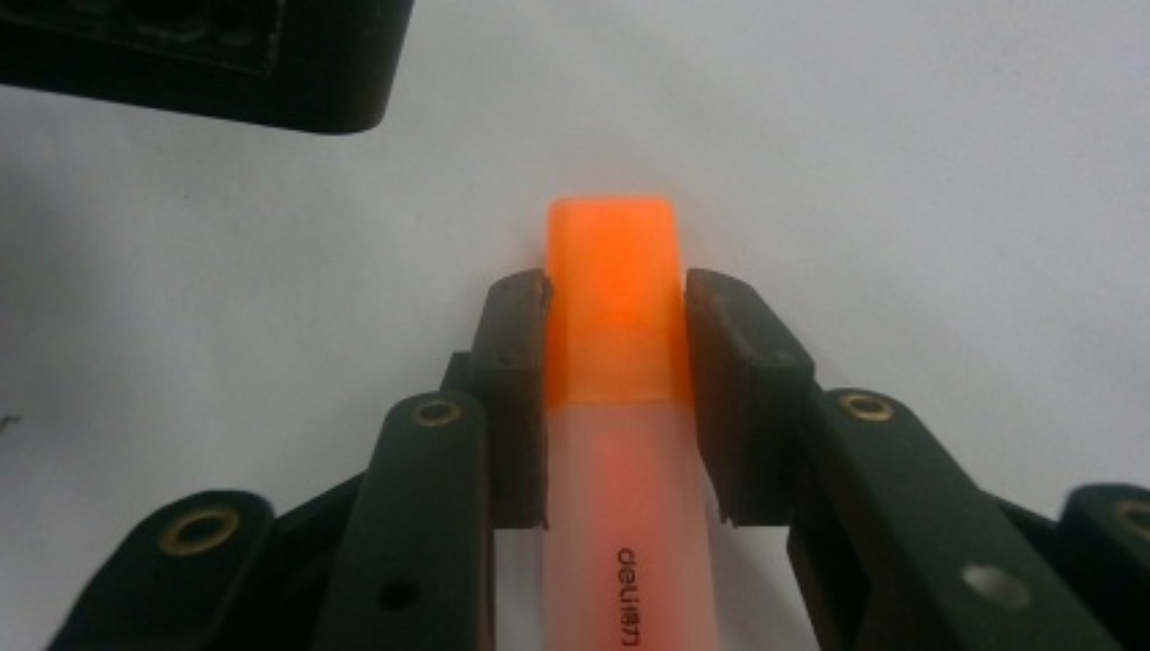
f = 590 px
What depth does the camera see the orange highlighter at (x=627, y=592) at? 7.2 centimetres.
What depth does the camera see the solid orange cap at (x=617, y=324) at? 8.7 centimetres.
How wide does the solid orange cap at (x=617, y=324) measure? 2.0 centimetres.
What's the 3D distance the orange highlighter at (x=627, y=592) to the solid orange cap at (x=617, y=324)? 3.6 centimetres.
